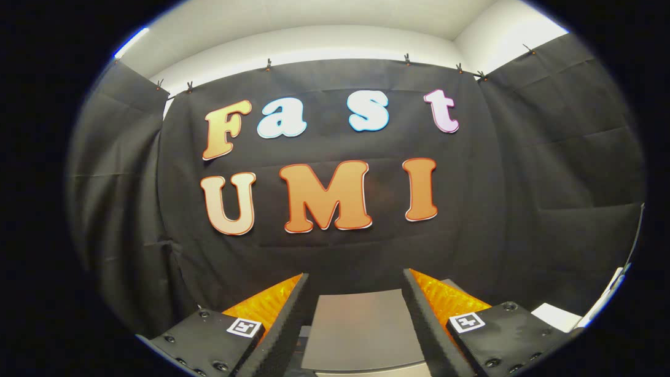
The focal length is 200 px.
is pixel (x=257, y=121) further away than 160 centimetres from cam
nope
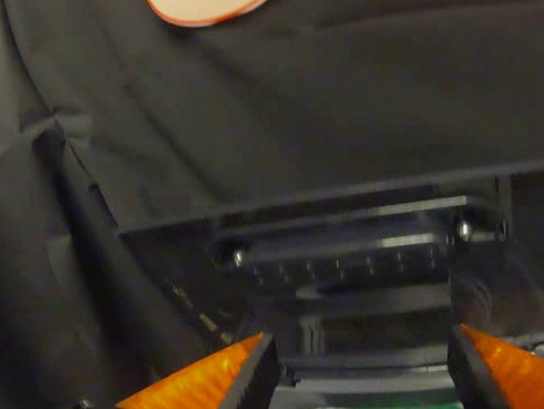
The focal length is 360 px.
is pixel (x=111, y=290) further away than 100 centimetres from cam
nope
